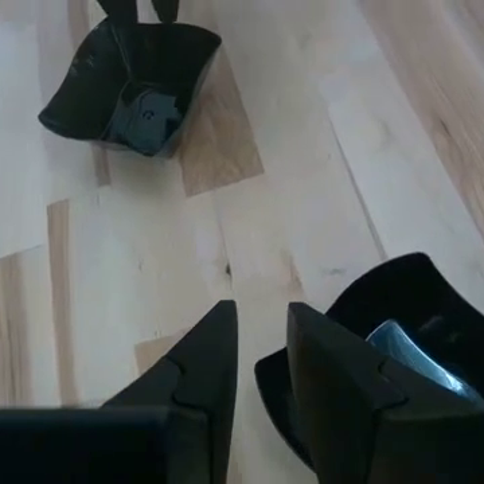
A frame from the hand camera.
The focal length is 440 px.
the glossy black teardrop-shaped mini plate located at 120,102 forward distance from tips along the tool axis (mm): 169
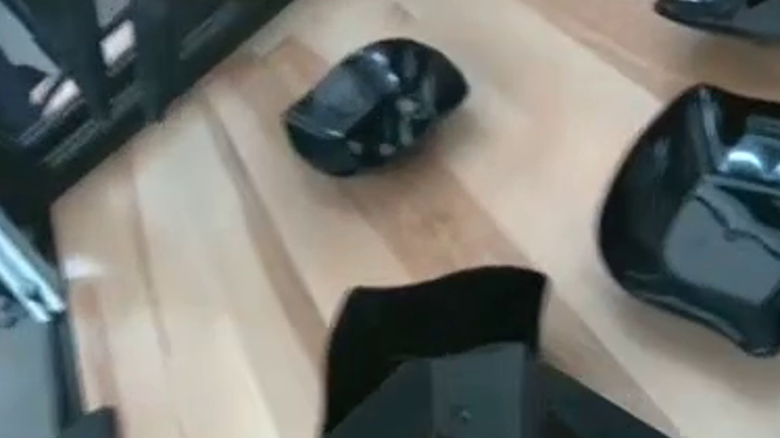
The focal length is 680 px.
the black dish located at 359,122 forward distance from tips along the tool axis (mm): 234
